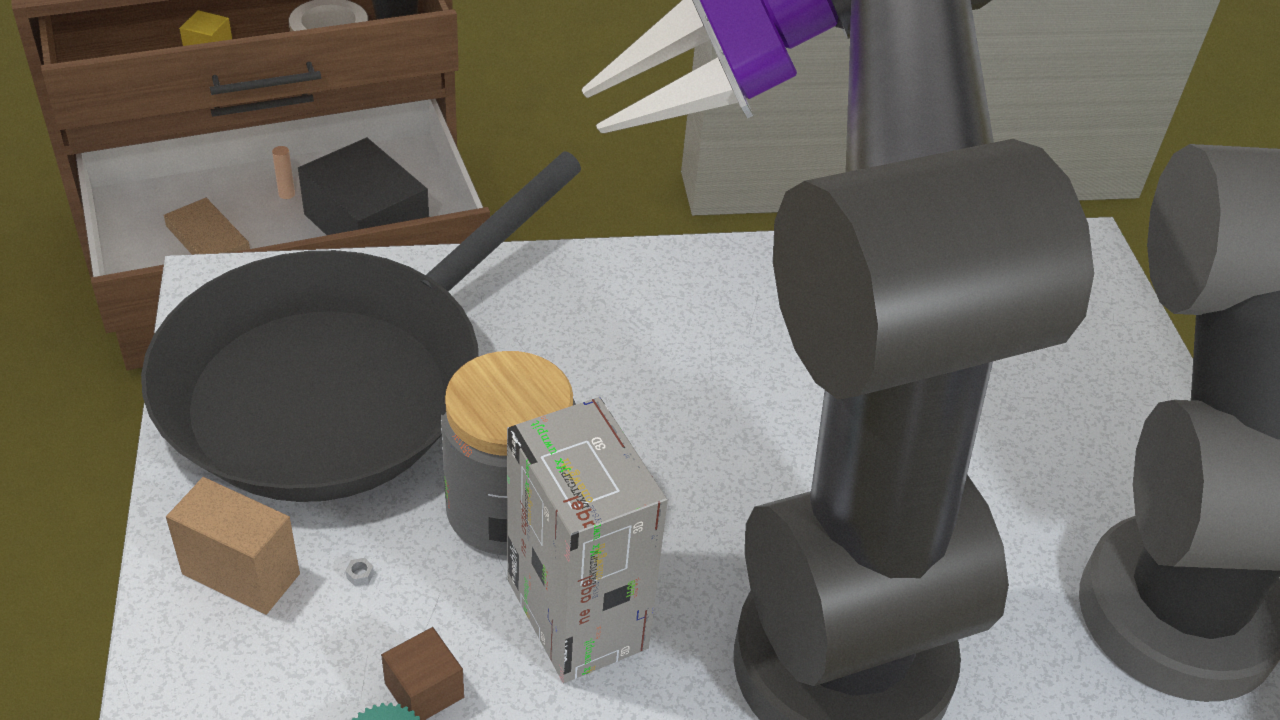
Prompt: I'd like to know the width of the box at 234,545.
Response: about 9.4 centimetres

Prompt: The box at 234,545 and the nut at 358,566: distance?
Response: about 9.6 centimetres

